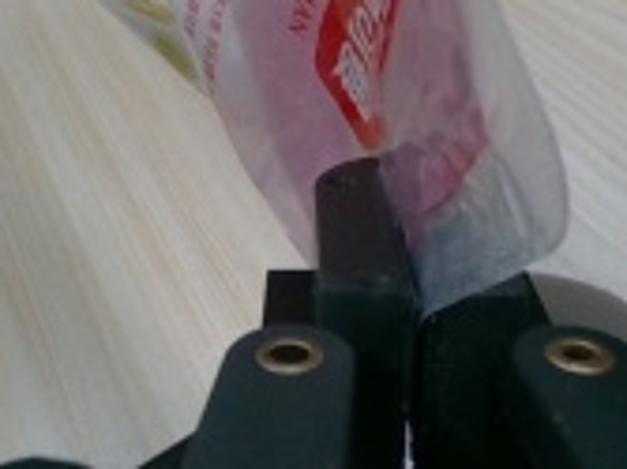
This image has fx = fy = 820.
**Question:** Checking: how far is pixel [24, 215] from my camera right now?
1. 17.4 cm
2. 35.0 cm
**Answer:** 2

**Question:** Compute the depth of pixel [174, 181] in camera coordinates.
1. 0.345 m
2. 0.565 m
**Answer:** 1

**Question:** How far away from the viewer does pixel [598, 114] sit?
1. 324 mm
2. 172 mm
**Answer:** 1

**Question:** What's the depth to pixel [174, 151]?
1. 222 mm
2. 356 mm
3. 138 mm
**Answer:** 2

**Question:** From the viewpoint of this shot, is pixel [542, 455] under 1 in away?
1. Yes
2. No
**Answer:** 2

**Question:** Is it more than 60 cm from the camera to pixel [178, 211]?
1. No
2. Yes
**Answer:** 1

